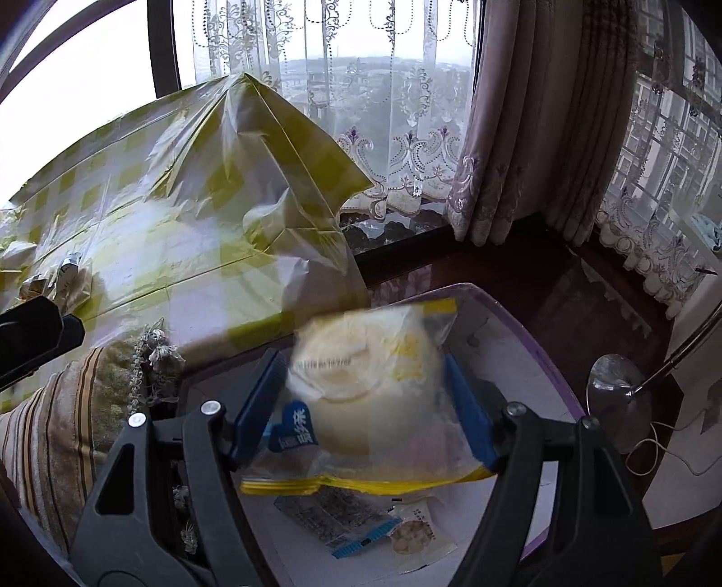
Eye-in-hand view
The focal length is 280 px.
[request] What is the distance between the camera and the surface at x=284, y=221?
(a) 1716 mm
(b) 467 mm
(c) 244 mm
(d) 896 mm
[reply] (c) 244 mm
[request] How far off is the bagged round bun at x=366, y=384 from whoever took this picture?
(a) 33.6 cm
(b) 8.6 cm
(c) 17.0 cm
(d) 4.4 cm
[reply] (b) 8.6 cm
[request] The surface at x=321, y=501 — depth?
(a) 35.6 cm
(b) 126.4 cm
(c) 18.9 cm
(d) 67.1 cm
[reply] (c) 18.9 cm
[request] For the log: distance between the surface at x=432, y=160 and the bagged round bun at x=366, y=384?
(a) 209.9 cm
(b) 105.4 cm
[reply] (b) 105.4 cm
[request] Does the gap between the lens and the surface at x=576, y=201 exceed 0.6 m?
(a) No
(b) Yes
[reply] (b) Yes
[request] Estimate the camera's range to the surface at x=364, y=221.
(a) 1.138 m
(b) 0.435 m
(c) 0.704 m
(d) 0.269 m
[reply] (a) 1.138 m
